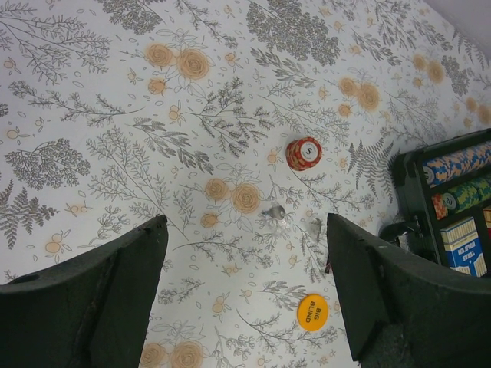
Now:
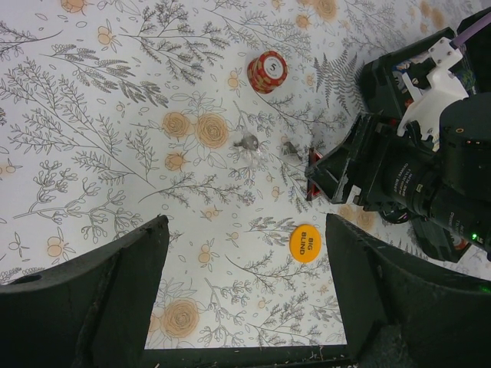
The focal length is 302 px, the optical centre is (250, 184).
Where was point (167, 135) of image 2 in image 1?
[207, 197]
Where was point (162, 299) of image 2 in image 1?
[174, 337]
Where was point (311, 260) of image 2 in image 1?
[316, 329]
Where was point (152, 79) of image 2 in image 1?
[204, 150]
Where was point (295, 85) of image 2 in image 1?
[328, 166]
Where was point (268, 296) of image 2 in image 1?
[268, 355]
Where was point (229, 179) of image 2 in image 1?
[252, 242]
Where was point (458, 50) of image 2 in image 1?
moved
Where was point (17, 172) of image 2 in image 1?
[87, 212]
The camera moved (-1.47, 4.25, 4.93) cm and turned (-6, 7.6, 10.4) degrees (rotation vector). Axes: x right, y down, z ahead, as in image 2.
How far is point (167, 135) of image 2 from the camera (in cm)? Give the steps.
In image 1: (207, 197)
Lens distortion: small
Without the rotation = (207, 197) rotated by (6, -7.6, -10.4) degrees = (166, 177)
Disparity in y = 177 - 135 = 42 px
Pixels from centre = 177 - 184 = -7 px
Depth = (focal length * move down - pixels from centre * move ahead) / disparity = (302 * 4.25 - (-7) * 4.93) / 42 = (1283.5 - (-34.51)) / 42 = 1318.01 / 42 = 31.4 cm
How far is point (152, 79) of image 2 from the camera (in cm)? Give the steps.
In image 1: (204, 150)
Lens distortion: small
Without the rotation = (204, 150) rotated by (6, -7.6, -10.4) degrees = (152, 129)
Disparity in y = 129 - 79 = 50 px
Pixels from centre = 129 - 184 = -55 px
Depth = (focal length * move down - pixels from centre * move ahead) / disparity = (302 * 4.25 - (-55) * 4.93) / 50 = (1283.5 - (-271.15)) / 50 = 1554.65 / 50 = 31.1 cm
